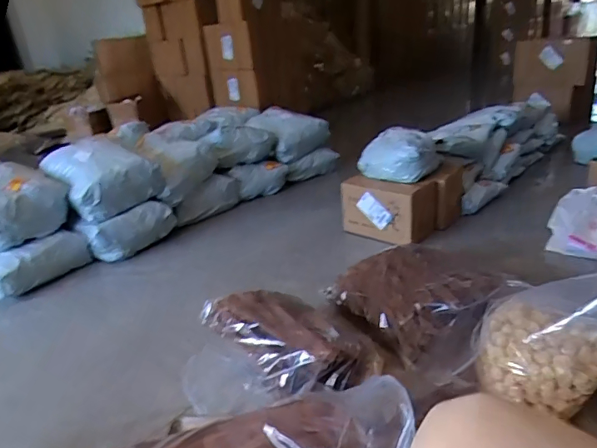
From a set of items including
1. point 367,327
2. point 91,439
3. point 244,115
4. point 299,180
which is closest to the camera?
point 91,439

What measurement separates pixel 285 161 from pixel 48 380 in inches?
55.40

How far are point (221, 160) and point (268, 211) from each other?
308 mm

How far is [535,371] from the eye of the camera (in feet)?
2.683

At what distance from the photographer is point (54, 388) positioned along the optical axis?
1.100 metres

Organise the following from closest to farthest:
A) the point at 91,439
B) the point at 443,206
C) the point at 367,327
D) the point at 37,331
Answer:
the point at 91,439
the point at 367,327
the point at 37,331
the point at 443,206

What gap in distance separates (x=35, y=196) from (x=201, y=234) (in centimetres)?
60.0

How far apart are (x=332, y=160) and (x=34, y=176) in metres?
1.343

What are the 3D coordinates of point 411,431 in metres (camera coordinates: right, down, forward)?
(0.127, 0.233, 0.523)

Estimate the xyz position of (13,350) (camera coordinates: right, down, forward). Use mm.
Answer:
(-782, 346, 1282)

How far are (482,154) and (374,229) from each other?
1.891 feet

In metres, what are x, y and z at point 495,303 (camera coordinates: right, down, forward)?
(0.413, 0.167, 0.979)

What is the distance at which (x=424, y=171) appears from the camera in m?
1.640

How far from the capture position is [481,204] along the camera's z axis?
1.779m

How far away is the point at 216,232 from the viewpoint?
6.255 feet

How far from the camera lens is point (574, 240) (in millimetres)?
1359

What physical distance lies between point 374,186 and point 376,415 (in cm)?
110.6

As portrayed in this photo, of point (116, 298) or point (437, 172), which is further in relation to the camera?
point (437, 172)

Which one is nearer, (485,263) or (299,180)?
(485,263)

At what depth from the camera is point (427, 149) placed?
5.212 feet

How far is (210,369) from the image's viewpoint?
1067 mm

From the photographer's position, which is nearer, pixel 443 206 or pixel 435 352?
pixel 435 352

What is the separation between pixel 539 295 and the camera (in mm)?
939
